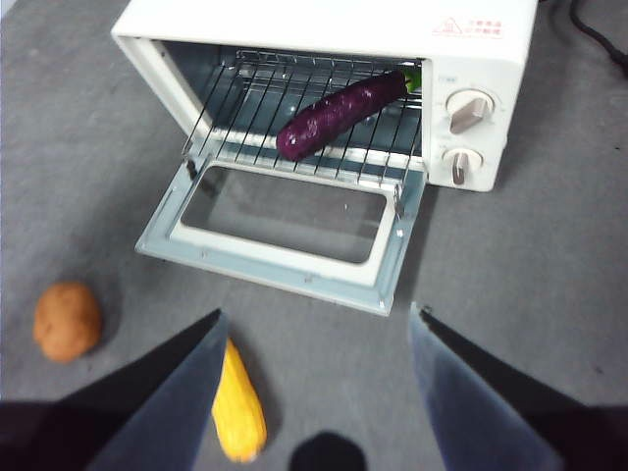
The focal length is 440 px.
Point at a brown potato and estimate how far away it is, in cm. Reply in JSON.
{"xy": [67, 322], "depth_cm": 45.8}
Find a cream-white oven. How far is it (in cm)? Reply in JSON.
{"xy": [344, 22], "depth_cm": 35.0}
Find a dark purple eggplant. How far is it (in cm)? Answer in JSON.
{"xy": [340, 114], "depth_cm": 42.6}
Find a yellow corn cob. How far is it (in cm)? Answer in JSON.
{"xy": [239, 412], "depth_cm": 39.8}
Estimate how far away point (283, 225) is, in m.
0.522
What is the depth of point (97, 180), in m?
0.604
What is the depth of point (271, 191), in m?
0.546
